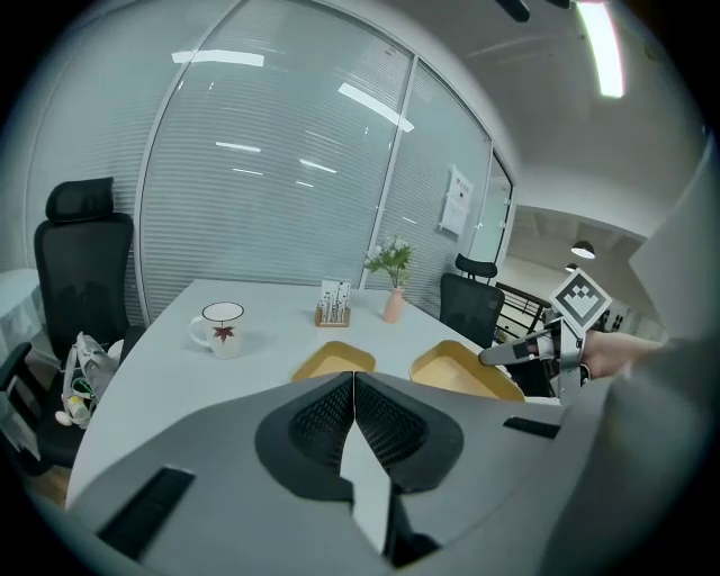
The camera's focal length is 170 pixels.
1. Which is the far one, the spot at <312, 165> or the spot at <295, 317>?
the spot at <312, 165>
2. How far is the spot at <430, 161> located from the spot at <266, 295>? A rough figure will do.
1187 mm
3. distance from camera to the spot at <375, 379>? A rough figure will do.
94 mm
